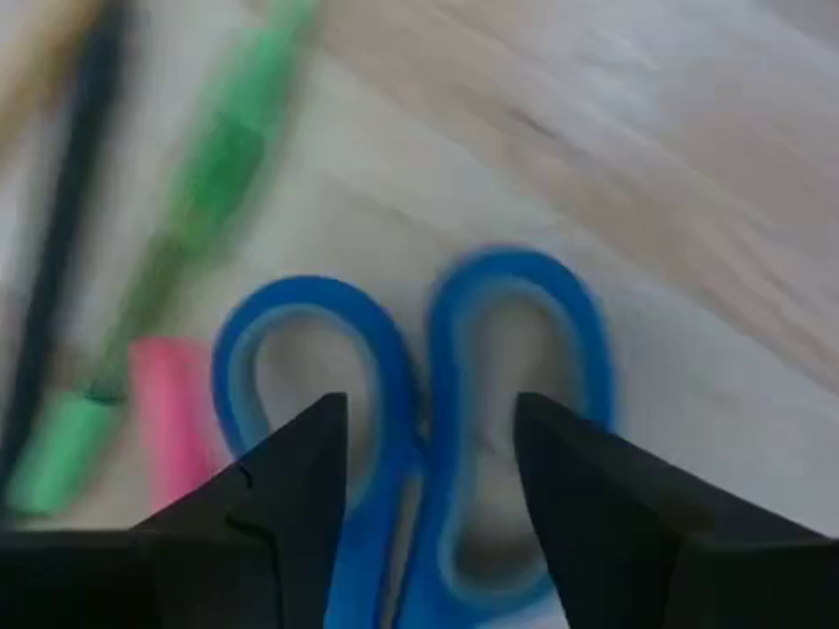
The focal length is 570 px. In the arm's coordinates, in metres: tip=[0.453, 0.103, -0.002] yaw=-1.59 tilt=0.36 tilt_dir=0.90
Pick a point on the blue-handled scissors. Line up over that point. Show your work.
Blue-handled scissors: pixel (415, 439)
Where the gripper would land: (435, 414)
Gap right in the picture ≈ -0.004 m
Gap up in the picture ≈ -0.005 m
Picture right, in the arm's axes = (cos(yaw), sin(yaw)) = (cos(-1.59), sin(-1.59)) = (-0.019, -1.000)
Picture up, in the arm's axes = (-sin(yaw), cos(yaw)) = (1.000, -0.019)
Move = gap right × picture right + gap up × picture up = -0.004 × (-0.019, -1.000) + (-0.005) × (1.000, -0.019) = (-0.005, 0.004) m
Goal = tip + move = (0.453, 0.103) + (-0.005, 0.004) = (0.448, 0.107) m
Length of the move = √((-0.005)² + 0.004²) = 0.006 m
Lined up to begin with (within 0.02 m)? 0.006 < 0.02, so yes
